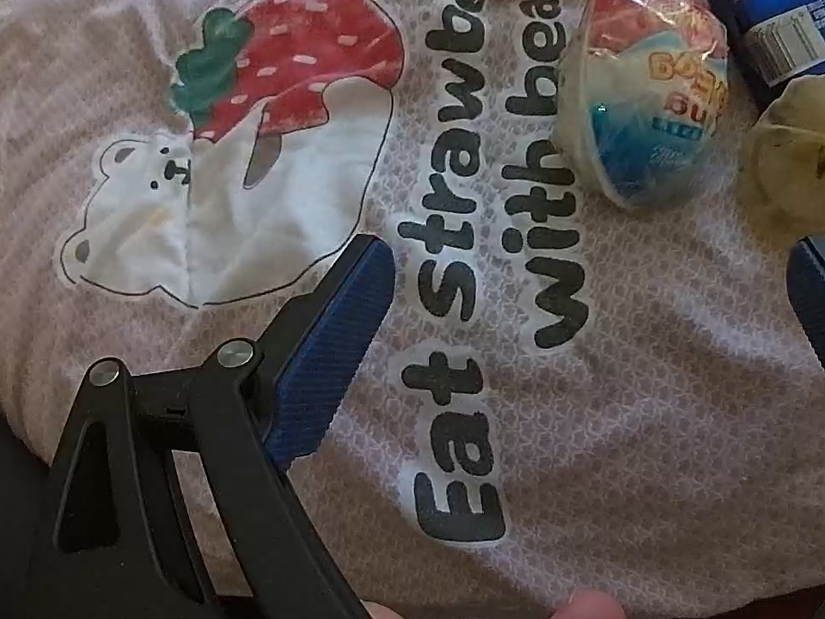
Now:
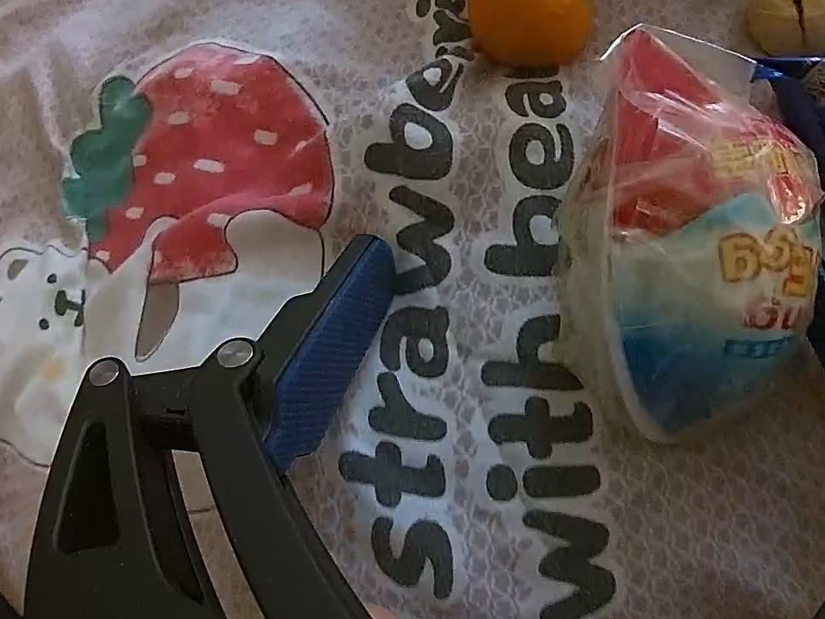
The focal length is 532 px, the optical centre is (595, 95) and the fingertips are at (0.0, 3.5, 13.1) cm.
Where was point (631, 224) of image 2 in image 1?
[599, 46]
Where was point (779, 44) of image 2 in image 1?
out of view
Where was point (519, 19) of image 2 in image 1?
out of view
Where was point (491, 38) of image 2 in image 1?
out of view
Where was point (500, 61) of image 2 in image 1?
out of view
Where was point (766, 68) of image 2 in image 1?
out of view
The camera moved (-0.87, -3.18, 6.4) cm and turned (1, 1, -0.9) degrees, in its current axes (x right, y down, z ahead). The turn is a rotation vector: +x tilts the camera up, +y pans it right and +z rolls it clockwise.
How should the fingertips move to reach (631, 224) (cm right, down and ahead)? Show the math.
Match in image 1: (599, 46)
Lens distortion: small
Corrected for the turn = (599, 46) rotated by (-1, -1, 0.9) degrees = (590, 55)
Shift in y = 55 - 224 = -169 px
Pixels from centre = 55 - 95 = -40 px
Depth = (focal length * move down - pixels from centre * move ahead) / shift = (532 * (-3.18) - (-40) * 6.4) / (-169) = (-1691.76 - (-256)) / (-169) = -1435.76 / (-169) = 8.5 cm
Right of the camera = (x - centre x) * depth / focal length = (631 - 595) * 8.5 / 532 = 0.6 cm
Down from the camera = (y - centre y) * depth / focal length = (224 - 95) * 8.5 / 532 = 2.1 cm
Offset = (right, down, depth) - fingertips = (0.6, 2.1, 8.5) - (0.0, 3.5, 13.1) = (0.6, -1.4, -4.6) cm
Is that point where the fingertips would close? no
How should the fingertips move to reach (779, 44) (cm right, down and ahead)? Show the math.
Match in image 1: out of view, so can't triangulate
Estimated depth ≈ 15.3 cm
Right of the camera ≈ 5.5 cm
Down from the camera ≈ -1.5 cm
Offset = (right, down, depth) - fingertips = (5.5, -1.5, 15.3) - (0.0, 3.5, 13.1) = (5.5, -5.0, 2.2) cm
Is that point where the fingertips would close? no
